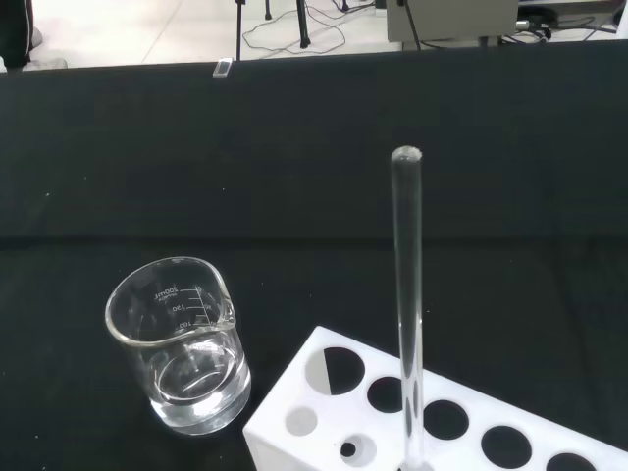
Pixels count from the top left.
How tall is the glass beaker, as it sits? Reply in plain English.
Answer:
The glass beaker stands 9.7 cm high.
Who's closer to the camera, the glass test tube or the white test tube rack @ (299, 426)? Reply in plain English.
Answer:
Comparing the glass test tube and the white test tube rack @ (299, 426), the smaller distance from the camera belongs to the glass test tube.
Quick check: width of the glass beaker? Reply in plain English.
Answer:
The width of the glass beaker is 6.7 cm.
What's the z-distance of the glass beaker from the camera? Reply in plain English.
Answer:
Looking through the camera, the glass beaker is about 39.3 cm away.
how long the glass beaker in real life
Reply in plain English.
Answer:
Measured end to end, the glass beaker is approximately 11.3 cm.
